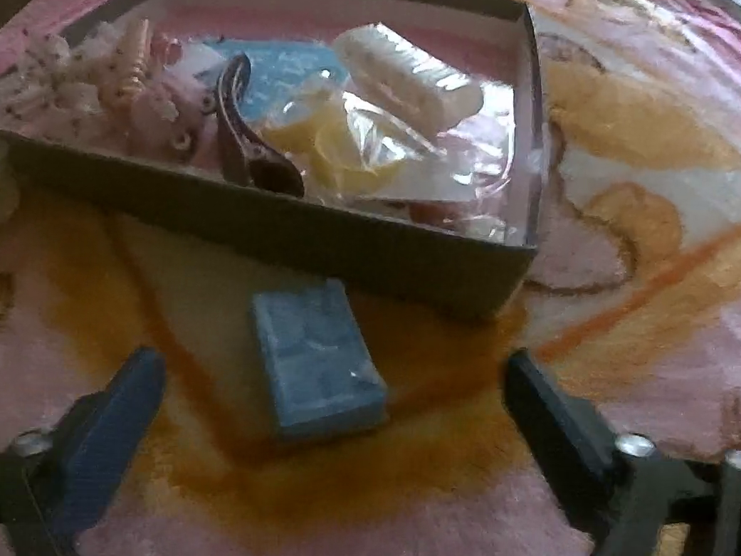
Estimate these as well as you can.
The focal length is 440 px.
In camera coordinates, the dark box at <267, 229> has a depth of fourteen centimetres.
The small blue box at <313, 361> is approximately three centimetres in width.
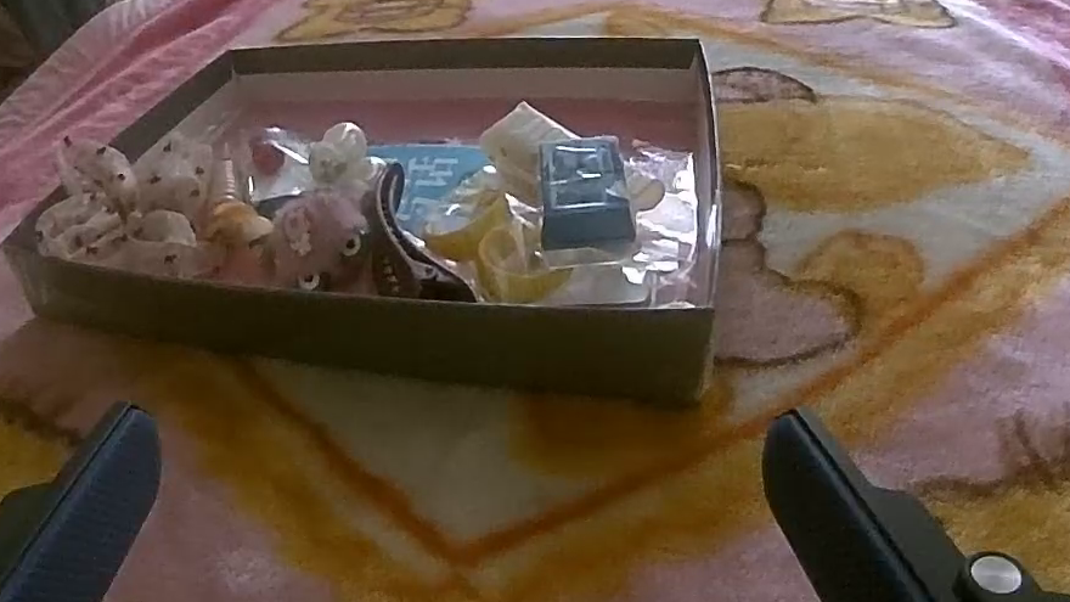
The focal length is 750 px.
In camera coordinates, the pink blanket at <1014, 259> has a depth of twenty-six centimetres.
